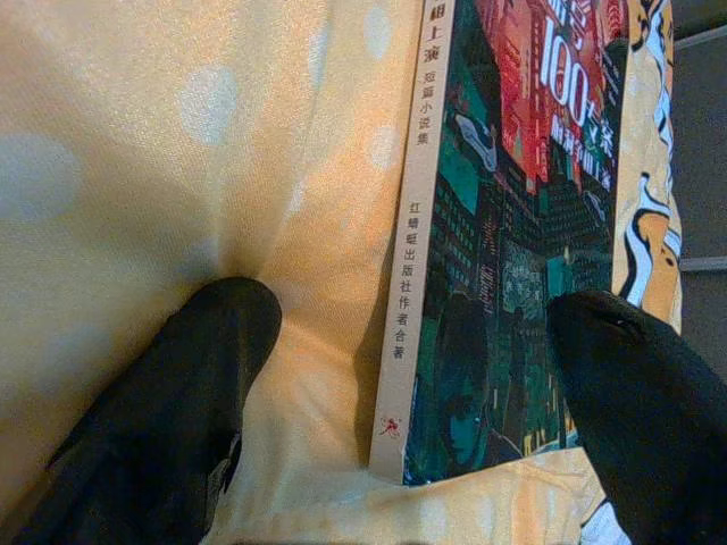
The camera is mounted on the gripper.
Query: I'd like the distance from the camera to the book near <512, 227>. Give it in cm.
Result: About 15.5 cm from the camera.
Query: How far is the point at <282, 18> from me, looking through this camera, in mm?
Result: I'd estimate 90 mm.
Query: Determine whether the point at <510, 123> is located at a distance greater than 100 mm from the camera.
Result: yes
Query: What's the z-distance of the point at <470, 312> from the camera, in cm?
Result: Maybe 13.4 cm.
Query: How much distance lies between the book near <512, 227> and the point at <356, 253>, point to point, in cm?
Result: Looks like 6.5 cm.
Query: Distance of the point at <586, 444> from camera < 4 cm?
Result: no
